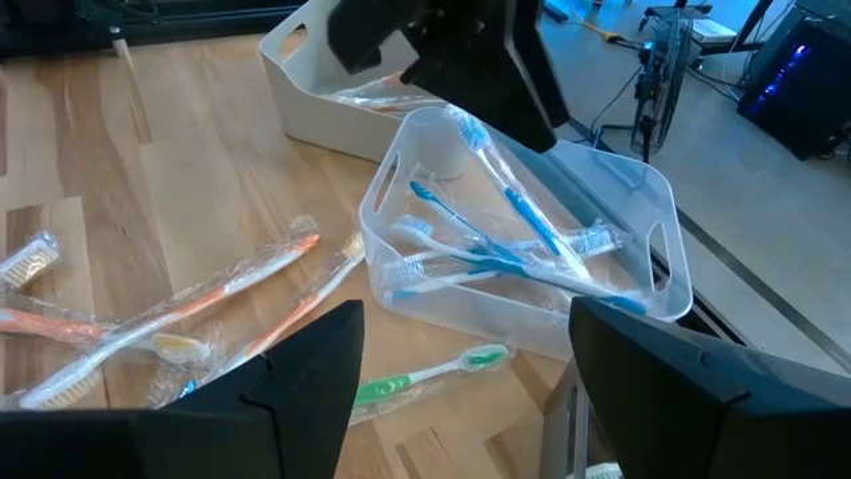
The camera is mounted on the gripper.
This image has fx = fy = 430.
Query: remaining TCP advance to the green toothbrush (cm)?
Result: 14.4
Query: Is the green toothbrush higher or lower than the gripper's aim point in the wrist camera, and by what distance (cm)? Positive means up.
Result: -11.8
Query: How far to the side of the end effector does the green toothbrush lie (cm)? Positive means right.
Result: 2.0
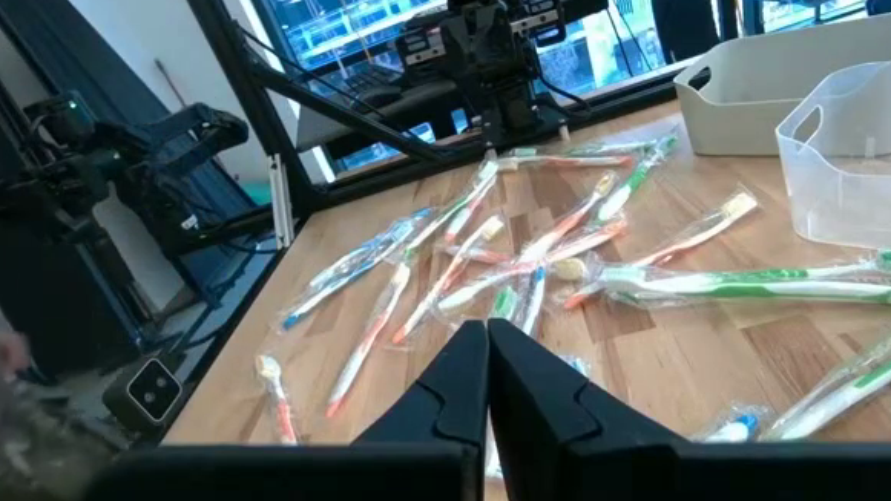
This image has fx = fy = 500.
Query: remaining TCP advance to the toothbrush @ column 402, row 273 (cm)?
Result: 36.9
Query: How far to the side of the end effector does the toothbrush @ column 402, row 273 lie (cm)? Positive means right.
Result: -5.5
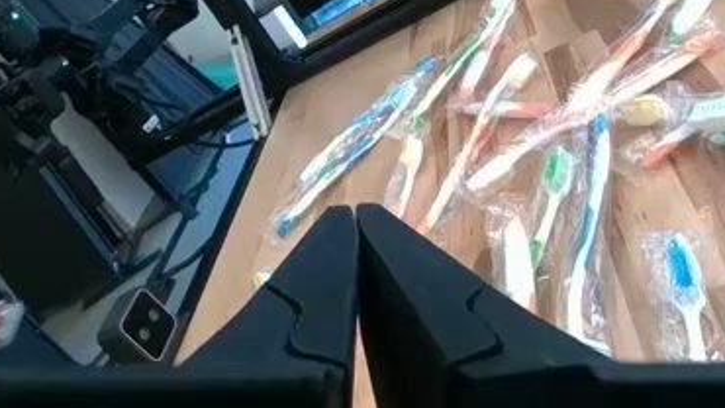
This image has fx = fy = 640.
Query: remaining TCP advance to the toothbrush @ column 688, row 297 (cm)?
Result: 13.5
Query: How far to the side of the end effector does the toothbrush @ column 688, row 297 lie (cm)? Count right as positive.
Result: 15.8
